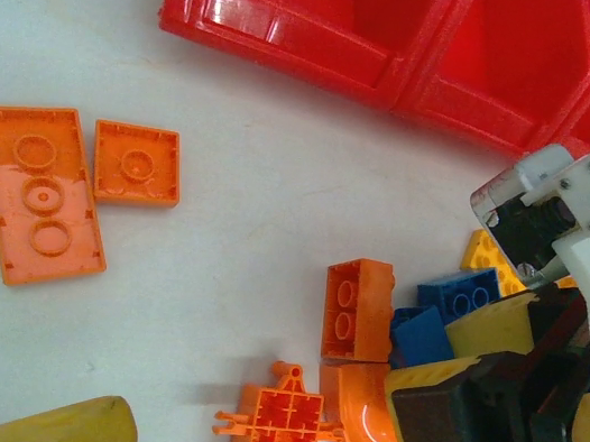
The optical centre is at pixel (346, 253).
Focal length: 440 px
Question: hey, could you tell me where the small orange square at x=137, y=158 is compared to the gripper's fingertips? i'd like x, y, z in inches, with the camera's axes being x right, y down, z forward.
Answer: [-3.5, -2.9, 3.5]

